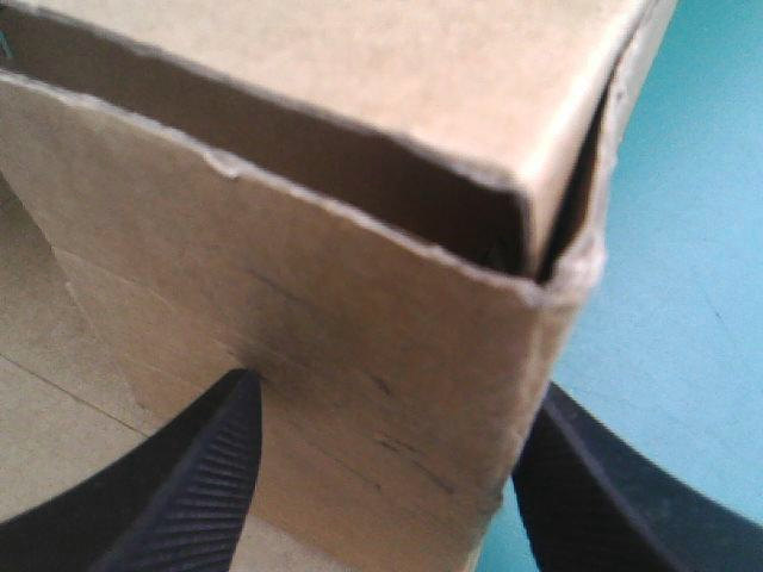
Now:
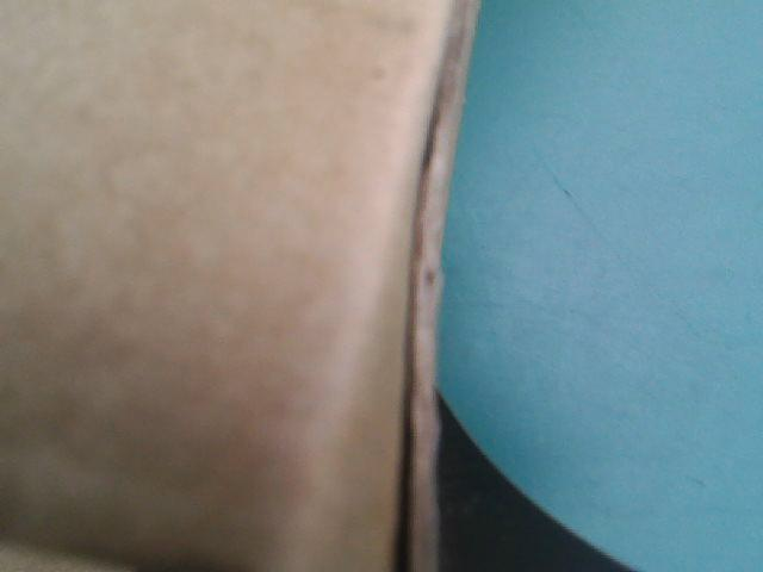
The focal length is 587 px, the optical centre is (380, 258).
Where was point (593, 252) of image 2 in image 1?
[724, 372]
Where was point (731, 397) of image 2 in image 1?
out of view
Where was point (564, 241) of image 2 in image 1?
[696, 354]
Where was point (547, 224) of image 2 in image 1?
[682, 335]
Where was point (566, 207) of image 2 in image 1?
[704, 324]
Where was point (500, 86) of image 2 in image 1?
[656, 201]
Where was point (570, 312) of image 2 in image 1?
[692, 424]
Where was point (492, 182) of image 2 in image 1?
[634, 283]
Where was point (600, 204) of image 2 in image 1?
[737, 329]
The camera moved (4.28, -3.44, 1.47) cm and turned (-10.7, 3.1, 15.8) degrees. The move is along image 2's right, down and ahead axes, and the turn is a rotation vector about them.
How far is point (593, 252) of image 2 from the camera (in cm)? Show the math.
Same point in image 1: (724, 372)
Lens distortion: small
Corrected for the turn = (724, 372) rotated by (10.7, -3.1, -15.8) degrees = (684, 171)
Shift in x = 684 - 593 = 91 px
Pixels from centre = 684 - 380 = 304 px
Depth = (focal length * move right - pixels from centre * move ahead) / shift = (587 * 4.28 - 304 * 1.47) / 91 = (2512.36 - 446.88) / 91 = 2065.48 / 91 = 22.7 cm
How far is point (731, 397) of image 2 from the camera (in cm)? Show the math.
Same point in image 1: out of view, so can't triangulate
Depth by eye: about 21.6 cm
